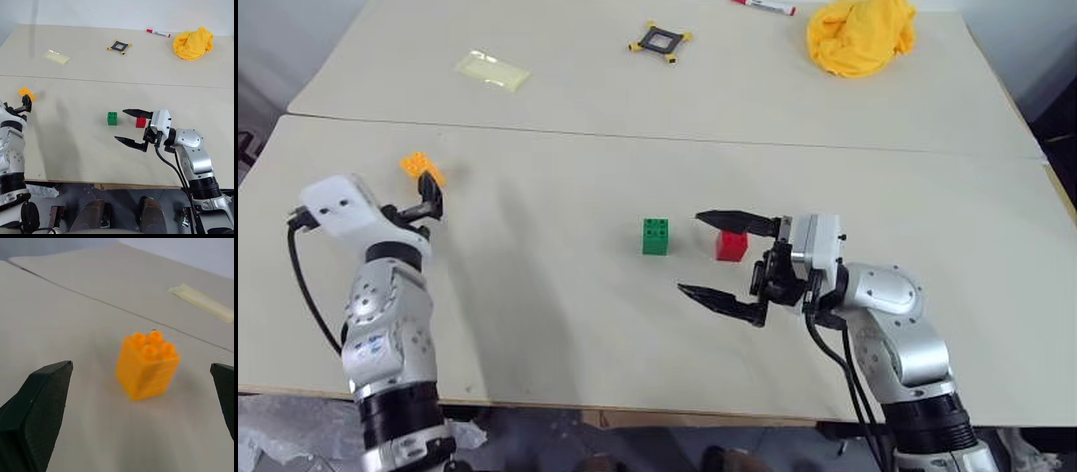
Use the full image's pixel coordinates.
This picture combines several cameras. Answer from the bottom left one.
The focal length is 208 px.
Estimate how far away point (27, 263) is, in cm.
32.4
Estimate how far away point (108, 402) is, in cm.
14.4
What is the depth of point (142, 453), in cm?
12.1
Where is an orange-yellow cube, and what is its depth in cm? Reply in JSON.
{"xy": [147, 365], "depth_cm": 14.0}
